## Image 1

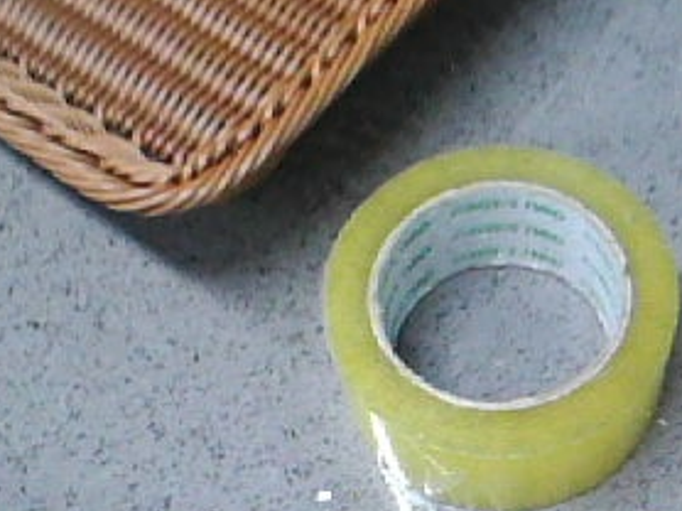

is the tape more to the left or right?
Right.
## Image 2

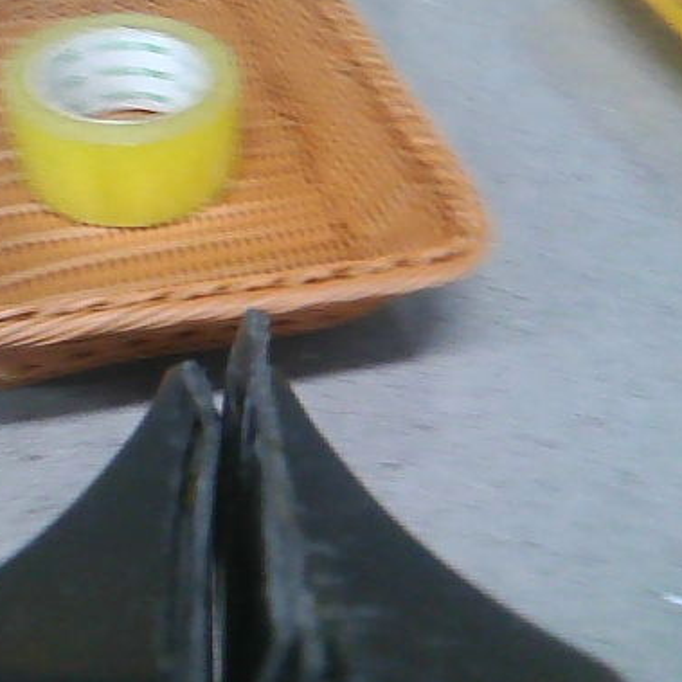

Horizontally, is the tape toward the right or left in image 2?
Left.
